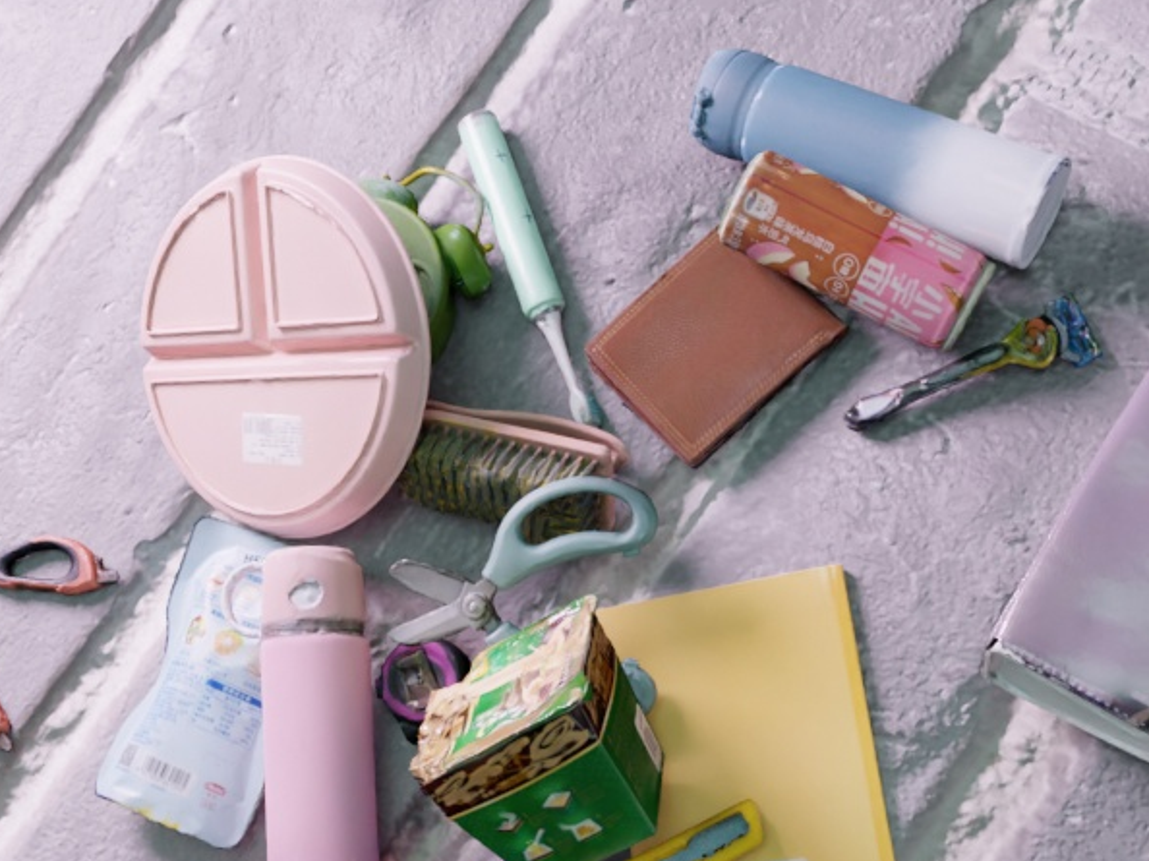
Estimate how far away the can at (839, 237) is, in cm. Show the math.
Edges: (734, 192), (974, 308)
Physical size across the view ≈ 15.0 cm
Size in pixels = √((974 - 734)² + (308 - 192)²) = 267 px
Focal length ≈ 1770 px
Depth = focal length × physical size / size in pixels = 1770 × 15.0 / 267 = 99.4 cm
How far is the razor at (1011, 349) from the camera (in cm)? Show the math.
Edges: (854, 430), (1084, 311)
Physical size across the view ≈ 14.6 cm
Size in pixels = √((1084 - 854)² + (430 - 311)²) = 259 px
Depth = focal length × physical size / size in pixels = 1770 × 14.6 / 259 = 99.8 cm
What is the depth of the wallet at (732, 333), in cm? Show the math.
Edges: (633, 414), (782, 275)
Physical size across the view ≈ 12.0 cm
Size in pixels = √((782 - 633)² + (414 - 275)²) = 204 px
Depth = focal length × physical size / size in pixels = 1770 × 12.0 / 204 = 104.1 cm
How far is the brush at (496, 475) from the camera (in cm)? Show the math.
Edges: (407, 462), (615, 517)
Physical size across the view ≈ 12.8 cm
Size in pixels = √((615 - 407)² + (517 - 462)²) = 215 px
Depth = focal length × physical size / size in pixels = 1770 × 12.8 / 215 = 105.4 cm
